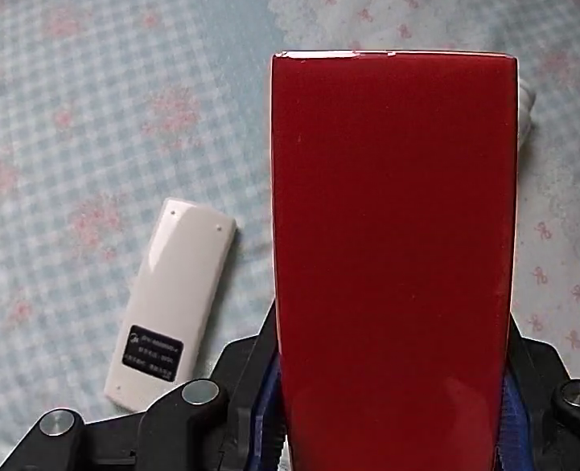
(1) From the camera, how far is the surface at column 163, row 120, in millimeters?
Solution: The surface at column 163, row 120 sits about 387 mm away.
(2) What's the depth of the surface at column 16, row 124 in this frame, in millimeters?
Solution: Maybe 385 mm.
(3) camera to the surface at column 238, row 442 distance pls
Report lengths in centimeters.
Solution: Estimated at 7.8 cm.
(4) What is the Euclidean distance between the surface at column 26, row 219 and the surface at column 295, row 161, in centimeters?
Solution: 35.6 cm or so.
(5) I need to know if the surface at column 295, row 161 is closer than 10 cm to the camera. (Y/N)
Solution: Y
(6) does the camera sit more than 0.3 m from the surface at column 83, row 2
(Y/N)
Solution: Y
